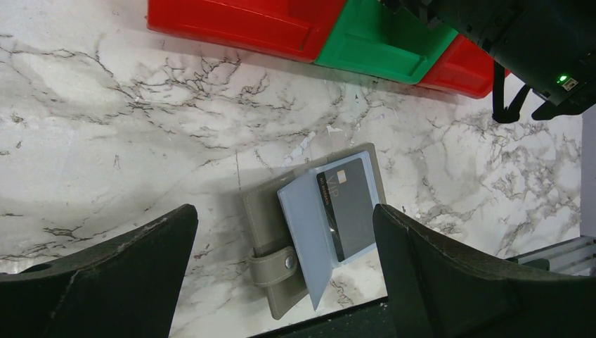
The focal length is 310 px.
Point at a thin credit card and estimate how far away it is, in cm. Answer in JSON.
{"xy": [342, 183], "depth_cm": 27.7}
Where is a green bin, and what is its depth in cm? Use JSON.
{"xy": [381, 45], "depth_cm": 25.1}
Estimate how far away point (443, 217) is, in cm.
37.8
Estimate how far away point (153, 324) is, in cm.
10.3
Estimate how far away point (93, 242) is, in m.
0.19
